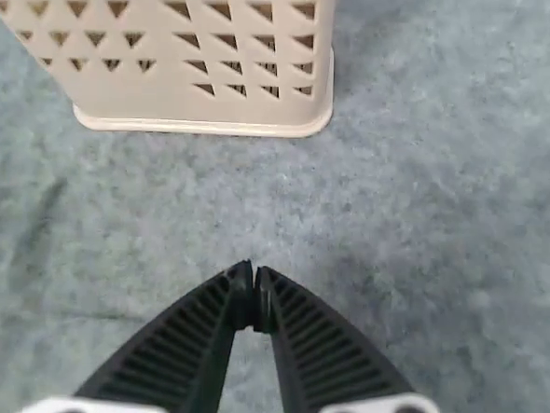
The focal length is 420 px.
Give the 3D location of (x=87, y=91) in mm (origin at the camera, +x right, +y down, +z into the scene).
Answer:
(-90, -55, 206)

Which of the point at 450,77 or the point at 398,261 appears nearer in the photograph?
the point at 398,261

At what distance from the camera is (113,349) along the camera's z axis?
0.580ft

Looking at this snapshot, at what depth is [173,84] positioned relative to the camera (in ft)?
0.639

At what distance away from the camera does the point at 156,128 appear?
0.223m

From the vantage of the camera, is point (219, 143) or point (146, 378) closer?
point (146, 378)

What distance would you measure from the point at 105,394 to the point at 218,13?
0.133 meters

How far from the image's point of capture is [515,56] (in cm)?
23.3

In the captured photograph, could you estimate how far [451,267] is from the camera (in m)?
0.184

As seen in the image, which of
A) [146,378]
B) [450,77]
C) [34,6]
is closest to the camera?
[146,378]

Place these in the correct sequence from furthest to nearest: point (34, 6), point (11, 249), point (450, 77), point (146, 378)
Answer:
point (450, 77), point (11, 249), point (34, 6), point (146, 378)

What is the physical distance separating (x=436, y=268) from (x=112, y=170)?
0.164 metres

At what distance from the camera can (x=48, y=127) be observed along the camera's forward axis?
0.231m

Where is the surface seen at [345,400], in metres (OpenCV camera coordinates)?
(0.013, 0.037, 0.080)

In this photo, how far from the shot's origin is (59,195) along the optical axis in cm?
21.2

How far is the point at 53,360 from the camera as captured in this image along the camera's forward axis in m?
0.177

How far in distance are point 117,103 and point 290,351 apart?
0.165m

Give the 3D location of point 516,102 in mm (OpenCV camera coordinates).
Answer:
(127, -55, 219)

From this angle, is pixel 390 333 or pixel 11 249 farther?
pixel 11 249

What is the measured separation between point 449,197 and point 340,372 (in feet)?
0.447

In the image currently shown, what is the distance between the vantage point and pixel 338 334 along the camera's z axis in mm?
98

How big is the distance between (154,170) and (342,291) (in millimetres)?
111

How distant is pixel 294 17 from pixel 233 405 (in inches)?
5.90
